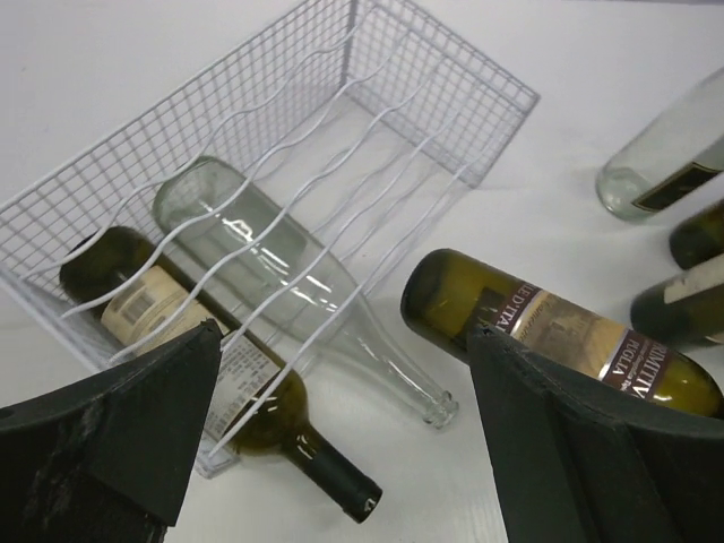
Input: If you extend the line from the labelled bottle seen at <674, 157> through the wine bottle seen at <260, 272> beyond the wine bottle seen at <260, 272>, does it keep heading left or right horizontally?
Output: Left
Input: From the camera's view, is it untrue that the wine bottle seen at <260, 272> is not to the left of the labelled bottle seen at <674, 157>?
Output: Yes
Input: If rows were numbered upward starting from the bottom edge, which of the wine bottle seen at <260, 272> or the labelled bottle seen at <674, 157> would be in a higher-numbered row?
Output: The labelled bottle
